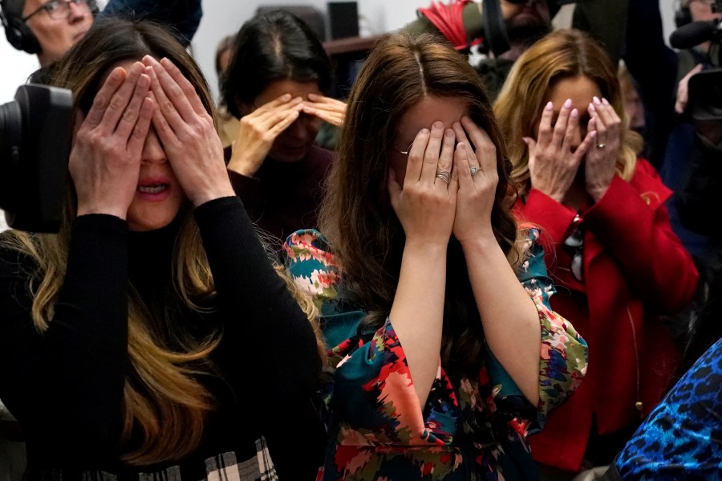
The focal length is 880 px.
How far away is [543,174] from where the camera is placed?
171cm

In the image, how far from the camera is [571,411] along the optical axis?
5.39 ft

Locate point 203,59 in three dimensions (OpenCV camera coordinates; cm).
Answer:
(-63, -72, 351)

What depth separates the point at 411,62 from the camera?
1.25m

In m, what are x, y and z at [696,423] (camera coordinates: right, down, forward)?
(0.37, 0.20, 0.96)

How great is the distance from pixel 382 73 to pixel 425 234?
0.80 ft

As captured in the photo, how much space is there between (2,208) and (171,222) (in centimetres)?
34

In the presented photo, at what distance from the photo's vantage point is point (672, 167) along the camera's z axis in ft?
7.22

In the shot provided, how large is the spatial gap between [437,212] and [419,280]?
0.11 metres

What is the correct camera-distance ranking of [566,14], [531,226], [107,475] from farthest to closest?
[566,14] → [531,226] → [107,475]

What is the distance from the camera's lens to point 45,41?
6.26 feet

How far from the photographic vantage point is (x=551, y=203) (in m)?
1.65

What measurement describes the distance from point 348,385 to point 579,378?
321mm

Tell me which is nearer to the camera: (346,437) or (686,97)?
(346,437)

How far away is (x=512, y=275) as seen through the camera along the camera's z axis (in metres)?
1.22

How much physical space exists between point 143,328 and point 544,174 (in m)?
0.89

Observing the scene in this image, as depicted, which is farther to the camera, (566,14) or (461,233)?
(566,14)

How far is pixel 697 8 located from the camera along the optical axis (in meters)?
2.20

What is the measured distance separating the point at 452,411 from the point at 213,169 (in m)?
0.45

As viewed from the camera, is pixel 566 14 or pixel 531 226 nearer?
pixel 531 226

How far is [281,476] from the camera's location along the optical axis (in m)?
1.26

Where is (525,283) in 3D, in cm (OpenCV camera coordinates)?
(25, 6, 132)

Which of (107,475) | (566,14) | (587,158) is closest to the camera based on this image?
(107,475)
